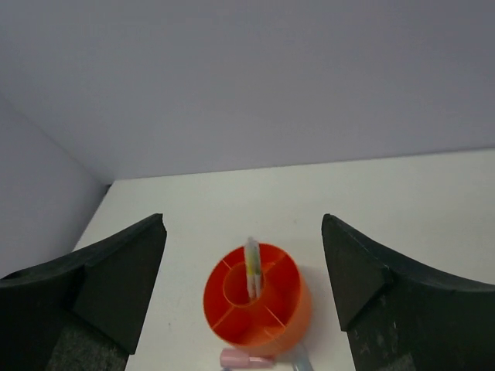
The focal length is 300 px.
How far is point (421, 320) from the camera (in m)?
0.06
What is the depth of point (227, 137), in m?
0.65
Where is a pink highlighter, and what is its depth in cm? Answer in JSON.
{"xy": [233, 359], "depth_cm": 45.3}
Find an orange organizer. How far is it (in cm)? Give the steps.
Location: (264, 326)
Opposite edges: (219, 262), (298, 340)
Size in pixels = √((298 − 219)² + (340 − 262)²) = 111 px
Actual size ≈ 15.9 cm
Depth = focal length × actual size ÷ size in pixels = 300 × 15.9 ÷ 111 = 43.0 cm
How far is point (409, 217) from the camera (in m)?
0.51
